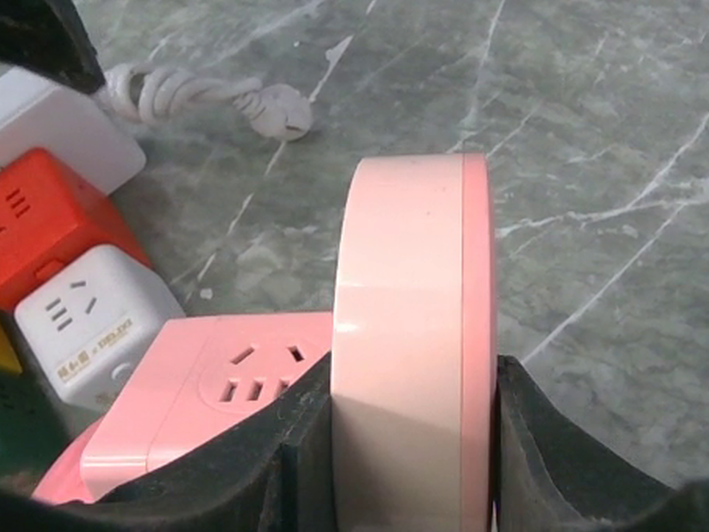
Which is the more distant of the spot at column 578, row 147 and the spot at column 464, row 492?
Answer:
The spot at column 578, row 147
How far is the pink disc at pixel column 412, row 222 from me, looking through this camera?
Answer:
About 12.9 cm
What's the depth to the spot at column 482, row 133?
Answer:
About 38.1 cm
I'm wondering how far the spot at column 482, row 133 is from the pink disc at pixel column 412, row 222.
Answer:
About 26.8 cm
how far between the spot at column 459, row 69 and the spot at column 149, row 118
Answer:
About 17.3 cm
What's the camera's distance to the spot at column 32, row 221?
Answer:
About 34.4 cm
